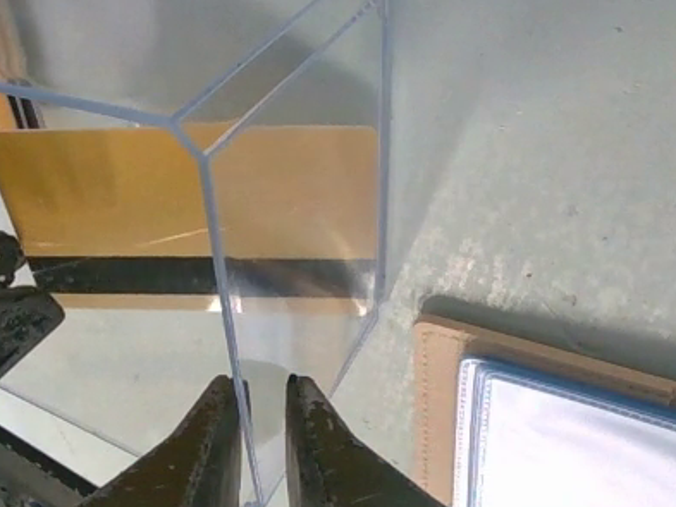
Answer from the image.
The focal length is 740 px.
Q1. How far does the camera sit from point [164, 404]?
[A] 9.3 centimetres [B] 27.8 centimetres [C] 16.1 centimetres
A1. [B] 27.8 centimetres

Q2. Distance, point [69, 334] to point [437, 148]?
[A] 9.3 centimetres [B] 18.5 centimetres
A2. [B] 18.5 centimetres

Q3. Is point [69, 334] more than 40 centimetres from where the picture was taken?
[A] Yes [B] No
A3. [B] No

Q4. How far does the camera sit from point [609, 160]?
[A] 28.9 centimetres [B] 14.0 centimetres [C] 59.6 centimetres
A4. [B] 14.0 centimetres

